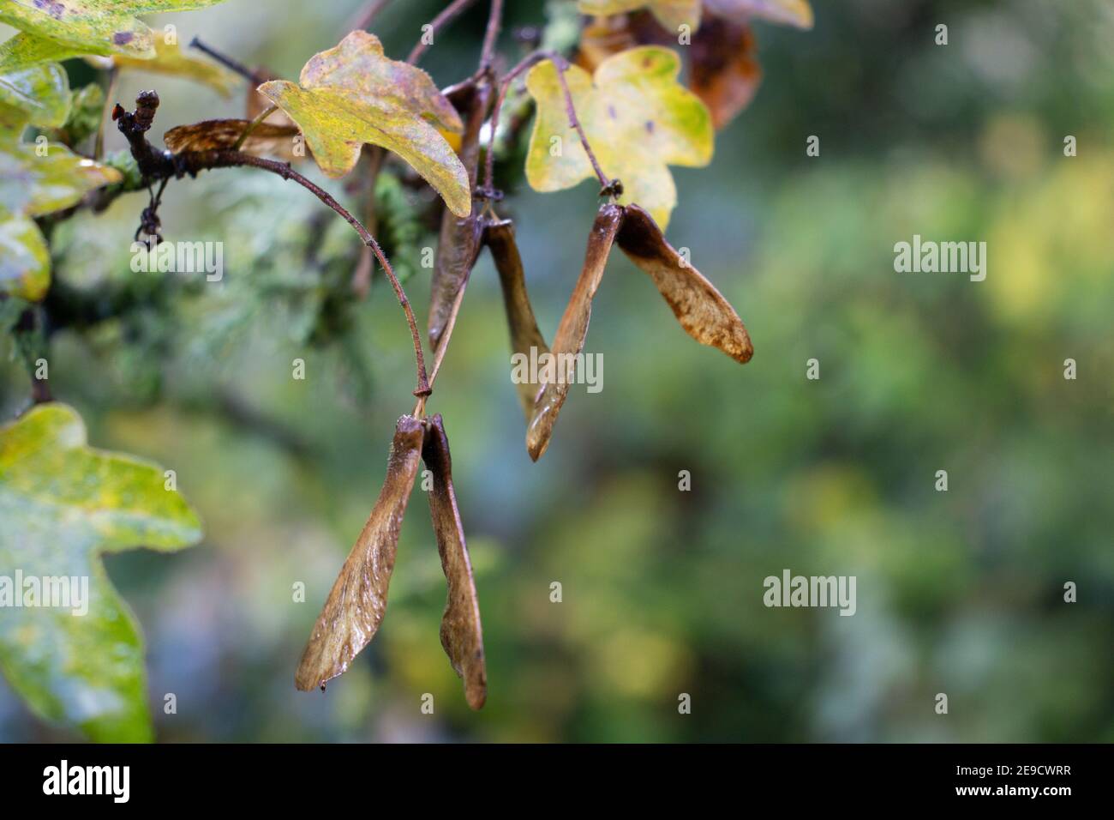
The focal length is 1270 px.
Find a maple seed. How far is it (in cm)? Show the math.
Pixel: (456, 570)
Opposite edges: (434, 416), (476, 708)
Apparent span = sqrt((476 - 434)**2 + (708 - 416)**2) = 295 px
Physical span ~ 2.8 cm
Depth = focal length * physical span / apparent span = 1270 * 2.8 / 295 = 12.1 cm
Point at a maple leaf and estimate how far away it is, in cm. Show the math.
Pixel: (374, 114)
Opposite edges: (272, 81), (466, 171)
Apparent span = sqrt((466 - 272)**2 + (171 - 81)**2) = 214 px
Physical span ~ 2.2 cm
Depth = focal length * physical span / apparent span = 1270 * 2.2 / 214 = 13.1 cm
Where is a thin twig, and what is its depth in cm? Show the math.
Pixel: (233, 159)
Opposite edges: (117, 106), (424, 358)
Apparent span = sqrt((424 - 117)**2 + (358 - 106)**2) = 397 px
Physical span ~ 4.2 cm
Depth = focal length * physical span / apparent span = 1270 * 4.2 / 397 = 13.4 cm
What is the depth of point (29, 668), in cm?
12.3
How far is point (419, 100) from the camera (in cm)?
13.3
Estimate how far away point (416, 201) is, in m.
0.170
